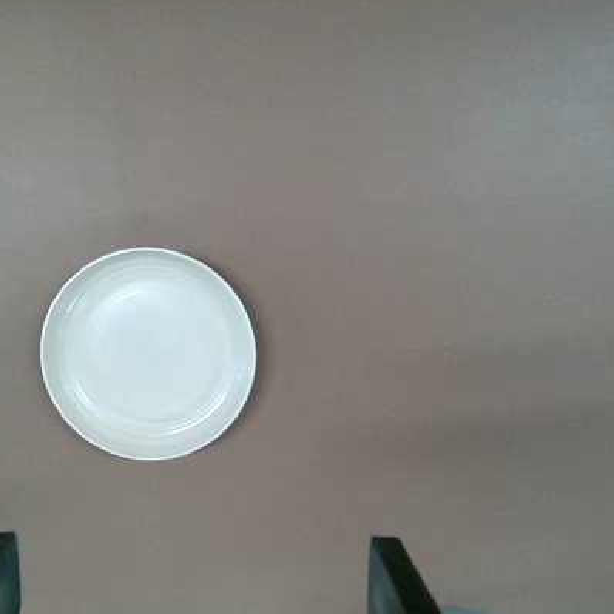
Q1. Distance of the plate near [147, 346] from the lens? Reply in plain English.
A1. Maybe 56.7 centimeters.

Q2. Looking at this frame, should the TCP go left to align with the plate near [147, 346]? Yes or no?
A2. Yes

